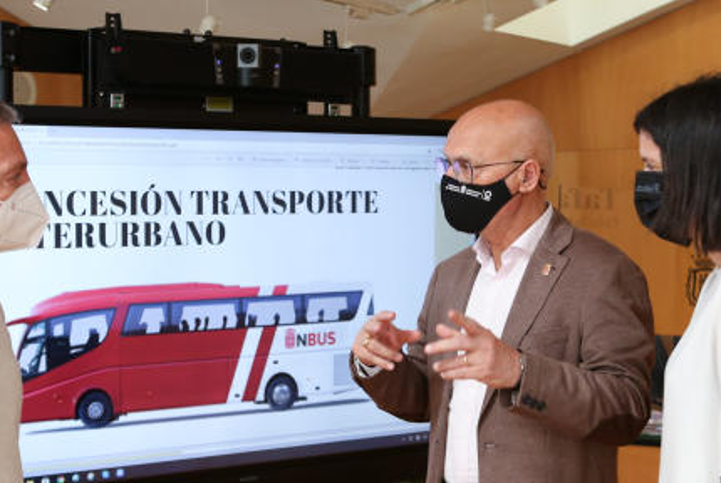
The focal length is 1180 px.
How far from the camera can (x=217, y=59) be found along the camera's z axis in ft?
9.87

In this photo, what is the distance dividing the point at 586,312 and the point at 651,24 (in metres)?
5.93

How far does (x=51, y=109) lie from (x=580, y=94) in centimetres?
588

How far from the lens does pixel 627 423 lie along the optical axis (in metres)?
2.19

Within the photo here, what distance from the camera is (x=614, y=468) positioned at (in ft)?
7.68

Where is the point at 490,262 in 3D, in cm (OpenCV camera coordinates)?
(26, 4, 241)

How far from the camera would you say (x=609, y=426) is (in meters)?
2.17

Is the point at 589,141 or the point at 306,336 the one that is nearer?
the point at 306,336

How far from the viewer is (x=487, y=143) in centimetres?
235

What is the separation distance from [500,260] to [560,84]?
5.97 metres

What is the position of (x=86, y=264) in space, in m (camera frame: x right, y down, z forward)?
(-0.63, 0.05, 2.69)

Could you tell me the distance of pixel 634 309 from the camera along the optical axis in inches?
90.2

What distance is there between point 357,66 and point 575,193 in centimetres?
433

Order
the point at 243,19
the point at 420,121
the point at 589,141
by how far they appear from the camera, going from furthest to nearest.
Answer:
the point at 589,141 > the point at 243,19 > the point at 420,121

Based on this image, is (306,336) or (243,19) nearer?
(306,336)

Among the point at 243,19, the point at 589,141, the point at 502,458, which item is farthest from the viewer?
the point at 589,141

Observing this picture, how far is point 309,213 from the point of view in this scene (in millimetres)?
3029

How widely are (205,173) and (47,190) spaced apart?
1.32 feet

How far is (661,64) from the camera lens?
7731 millimetres

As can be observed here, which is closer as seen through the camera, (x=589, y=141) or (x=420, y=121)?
(x=420, y=121)

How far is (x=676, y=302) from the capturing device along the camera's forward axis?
22.4 feet

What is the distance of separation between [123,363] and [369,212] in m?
0.78

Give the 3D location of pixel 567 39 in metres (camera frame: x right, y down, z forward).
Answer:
(1.35, -1.31, 7.80)
